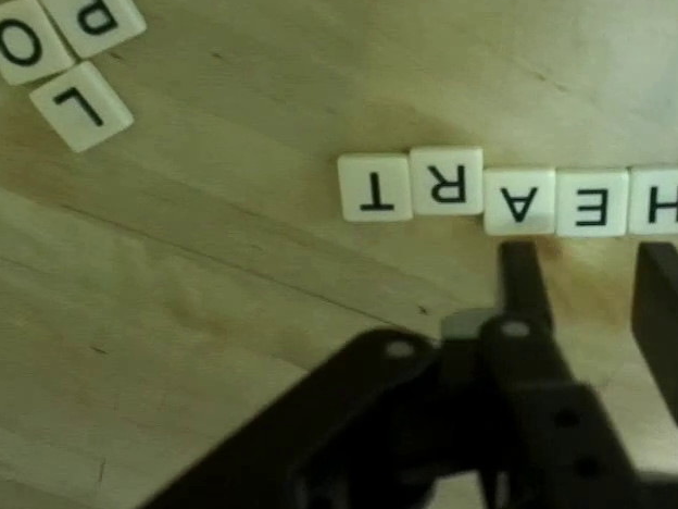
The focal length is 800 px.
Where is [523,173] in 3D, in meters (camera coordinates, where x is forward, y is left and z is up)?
(0.202, -0.048, 0.021)

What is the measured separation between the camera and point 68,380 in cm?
26.8

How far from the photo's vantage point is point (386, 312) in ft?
0.771

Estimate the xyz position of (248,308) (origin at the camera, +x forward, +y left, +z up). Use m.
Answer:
(0.242, 0.026, -0.016)

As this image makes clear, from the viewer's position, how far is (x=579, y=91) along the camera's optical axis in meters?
0.189

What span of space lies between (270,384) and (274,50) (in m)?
0.109

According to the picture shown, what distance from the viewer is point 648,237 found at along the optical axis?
0.208 meters

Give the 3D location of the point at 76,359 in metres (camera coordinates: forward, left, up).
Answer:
(0.263, 0.081, -0.032)

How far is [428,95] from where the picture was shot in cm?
19.6

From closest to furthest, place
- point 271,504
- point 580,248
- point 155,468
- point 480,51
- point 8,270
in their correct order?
1. point 271,504
2. point 480,51
3. point 580,248
4. point 8,270
5. point 155,468

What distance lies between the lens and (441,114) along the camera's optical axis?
19.9 centimetres

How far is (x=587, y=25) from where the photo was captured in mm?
180

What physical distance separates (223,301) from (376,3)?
101mm

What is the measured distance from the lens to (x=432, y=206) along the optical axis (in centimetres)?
21.2

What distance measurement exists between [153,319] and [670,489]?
0.604 ft

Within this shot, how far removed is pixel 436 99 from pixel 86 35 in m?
0.086

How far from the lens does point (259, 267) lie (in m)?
0.233

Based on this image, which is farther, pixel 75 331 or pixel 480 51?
pixel 75 331

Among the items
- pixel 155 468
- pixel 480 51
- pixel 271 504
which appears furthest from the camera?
pixel 155 468

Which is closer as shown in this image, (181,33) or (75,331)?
(181,33)

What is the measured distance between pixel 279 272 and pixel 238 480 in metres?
0.139

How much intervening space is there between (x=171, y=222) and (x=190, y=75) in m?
0.045
